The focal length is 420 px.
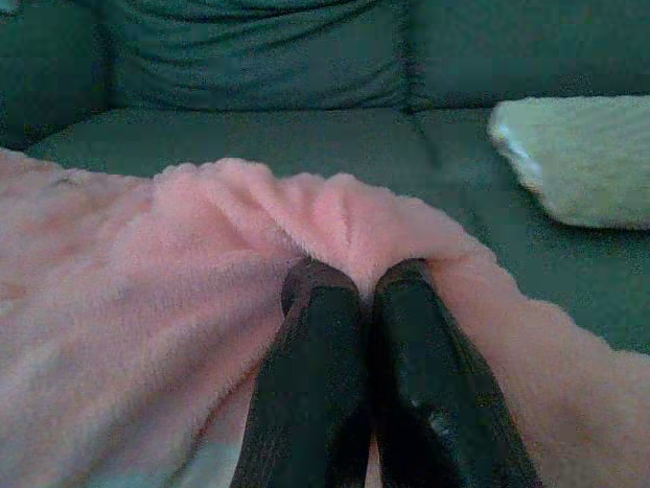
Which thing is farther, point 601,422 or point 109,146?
point 109,146

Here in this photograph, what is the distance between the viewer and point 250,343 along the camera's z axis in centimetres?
9.8

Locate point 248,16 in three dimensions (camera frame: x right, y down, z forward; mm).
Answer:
(-116, -346, 627)

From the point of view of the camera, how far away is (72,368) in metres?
0.09

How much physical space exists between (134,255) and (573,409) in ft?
0.34

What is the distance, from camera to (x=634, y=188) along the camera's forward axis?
332 millimetres

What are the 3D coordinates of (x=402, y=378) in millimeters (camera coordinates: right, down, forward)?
(11, 20, 61)

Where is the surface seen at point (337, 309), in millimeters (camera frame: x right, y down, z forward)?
(2, 11, 71)

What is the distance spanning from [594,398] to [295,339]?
58mm

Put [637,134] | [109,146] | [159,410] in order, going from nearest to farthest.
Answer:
[159,410] < [637,134] < [109,146]

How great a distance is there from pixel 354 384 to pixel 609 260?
34.5 centimetres

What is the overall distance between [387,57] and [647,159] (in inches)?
16.97

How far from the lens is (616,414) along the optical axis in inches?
3.00

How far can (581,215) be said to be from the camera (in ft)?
1.05

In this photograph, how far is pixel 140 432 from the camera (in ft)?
0.27

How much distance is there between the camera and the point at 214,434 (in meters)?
0.09

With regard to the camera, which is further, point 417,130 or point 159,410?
point 417,130

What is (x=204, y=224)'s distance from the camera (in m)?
0.11

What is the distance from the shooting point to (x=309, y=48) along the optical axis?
0.65 metres

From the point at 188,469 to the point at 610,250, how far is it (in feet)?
1.18

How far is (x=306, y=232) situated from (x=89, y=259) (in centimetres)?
6.3

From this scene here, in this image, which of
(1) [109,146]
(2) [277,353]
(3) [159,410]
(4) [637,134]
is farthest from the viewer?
(1) [109,146]
